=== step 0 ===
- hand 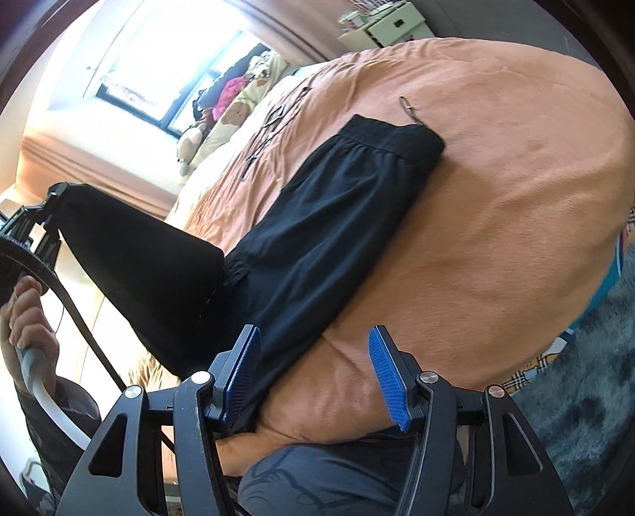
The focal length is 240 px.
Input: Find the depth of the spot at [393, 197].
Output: Approx. 7.7 inches.
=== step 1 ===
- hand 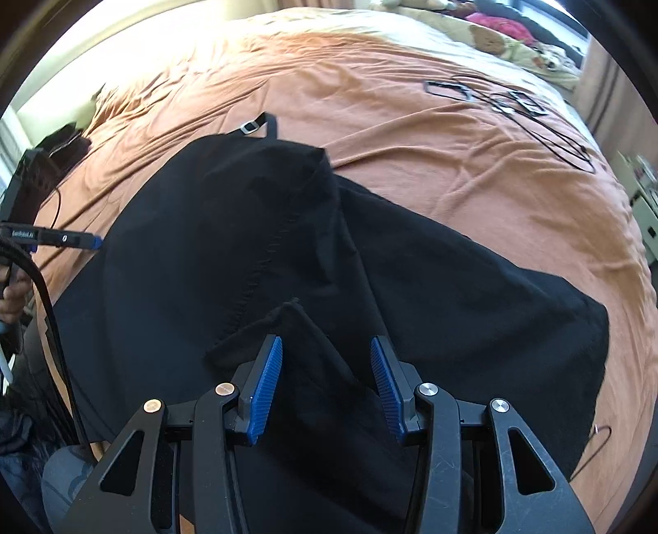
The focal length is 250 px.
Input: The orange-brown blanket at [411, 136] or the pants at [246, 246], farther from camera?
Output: The orange-brown blanket.
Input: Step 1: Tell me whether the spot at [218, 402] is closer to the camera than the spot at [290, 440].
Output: Yes.
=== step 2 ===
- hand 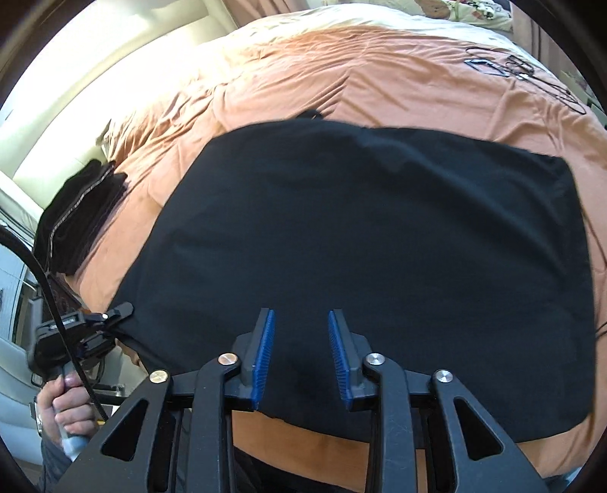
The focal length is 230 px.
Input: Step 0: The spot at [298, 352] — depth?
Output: Approx. 8.5 inches.
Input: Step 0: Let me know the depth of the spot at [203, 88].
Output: Approx. 66.3 inches.
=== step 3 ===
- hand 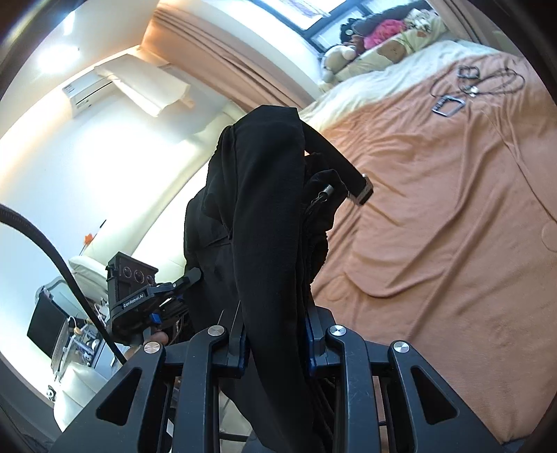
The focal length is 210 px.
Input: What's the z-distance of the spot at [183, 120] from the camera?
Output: Approx. 58.5 inches.
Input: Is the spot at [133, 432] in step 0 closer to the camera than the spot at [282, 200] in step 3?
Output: Yes.
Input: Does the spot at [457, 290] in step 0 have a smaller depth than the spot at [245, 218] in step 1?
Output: Yes.
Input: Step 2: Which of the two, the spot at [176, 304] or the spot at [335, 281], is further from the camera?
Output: The spot at [176, 304].
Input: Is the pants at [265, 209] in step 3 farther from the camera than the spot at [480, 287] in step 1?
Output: No.
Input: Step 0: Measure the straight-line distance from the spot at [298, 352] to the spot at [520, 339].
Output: Approx. 6.9 inches.
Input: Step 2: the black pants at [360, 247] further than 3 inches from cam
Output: Yes.
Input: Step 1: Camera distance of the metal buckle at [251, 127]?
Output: Approx. 12.2 inches.
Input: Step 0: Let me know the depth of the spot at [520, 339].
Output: Approx. 4.3 inches.
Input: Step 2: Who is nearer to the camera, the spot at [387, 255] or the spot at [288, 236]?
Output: The spot at [387, 255].
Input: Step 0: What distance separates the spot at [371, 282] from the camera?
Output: Approx. 8.1 inches.
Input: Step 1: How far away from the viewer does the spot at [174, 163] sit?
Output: Approx. 9.6 inches.
